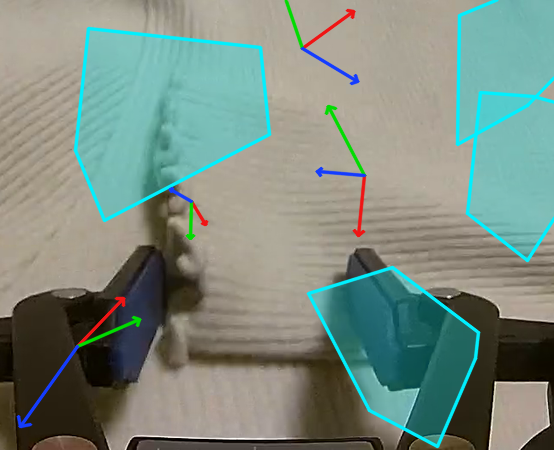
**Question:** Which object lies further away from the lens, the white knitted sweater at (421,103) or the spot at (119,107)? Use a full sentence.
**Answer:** Ranking the white knitted sweater at (421,103) and the spot at (119,107) by depth, the farther comes out as the white knitted sweater at (421,103).

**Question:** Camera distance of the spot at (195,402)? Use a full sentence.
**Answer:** From the viewpoint of this photo, the spot at (195,402) is 14.3 centimetres away.

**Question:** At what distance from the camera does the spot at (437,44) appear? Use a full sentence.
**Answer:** The distance from the camera to the spot at (437,44) is 23.4 centimetres.

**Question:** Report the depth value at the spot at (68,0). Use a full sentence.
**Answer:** From the lens, the spot at (68,0) is about 19.4 centimetres away.

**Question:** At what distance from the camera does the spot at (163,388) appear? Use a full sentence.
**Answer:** From the lens, the spot at (163,388) is about 14.2 centimetres away.

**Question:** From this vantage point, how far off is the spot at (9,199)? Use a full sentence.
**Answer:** The spot at (9,199) is at a depth of 15.6 centimetres.

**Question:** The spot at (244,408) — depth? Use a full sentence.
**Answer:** The camera's distance to the spot at (244,408) comes out to 14.5 centimetres.

